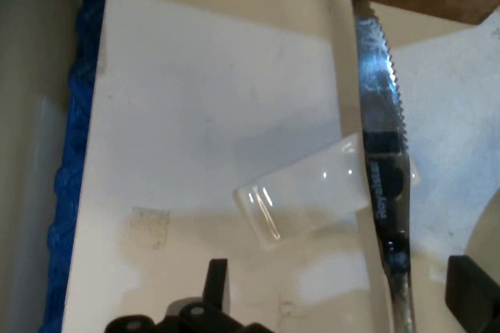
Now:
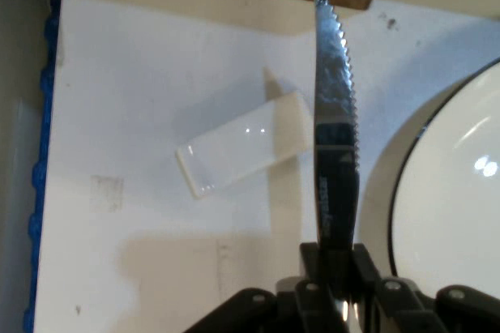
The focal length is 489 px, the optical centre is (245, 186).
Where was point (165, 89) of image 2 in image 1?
[225, 108]
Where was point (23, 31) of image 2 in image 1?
[52, 22]
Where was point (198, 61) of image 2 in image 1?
[266, 77]
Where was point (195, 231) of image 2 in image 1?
[253, 280]
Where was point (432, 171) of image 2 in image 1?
out of view
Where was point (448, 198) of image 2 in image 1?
out of view
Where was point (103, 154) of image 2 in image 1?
[147, 182]
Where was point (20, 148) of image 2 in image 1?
[43, 148]
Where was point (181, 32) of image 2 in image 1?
[248, 40]
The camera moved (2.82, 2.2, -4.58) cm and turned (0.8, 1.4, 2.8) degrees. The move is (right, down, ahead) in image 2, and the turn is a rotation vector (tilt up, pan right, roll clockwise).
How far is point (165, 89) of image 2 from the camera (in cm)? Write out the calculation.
Match in image 1: (225, 108)
Lens distortion: small
Corrected for the turn = (225, 108) rotated by (-0.8, -1.4, -2.8) degrees = (209, 116)
Parallax in x = 209 - 165 = 44 px
Pixels from centre = 209 - 245 = -36 px
Depth = (focal length × move right - pixels from centre × move ahead) / parallax = (489 × 2.82 - (-36) × (-4.58)) / 44 = (1378.98 - 164.88) / 44 = 1214.1 / 44 = 27.6 cm
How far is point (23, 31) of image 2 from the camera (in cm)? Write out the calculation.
Match in image 1: (52, 22)
Lens distortion: small
Corrected for the turn = (52, 22) rotated by (-0.8, -1.4, -2.8) degrees = (31, 38)
Parallax in x = 31 - 23 = 8 px, too small to triangulate
Estimated depth ≈ 57.1 cm
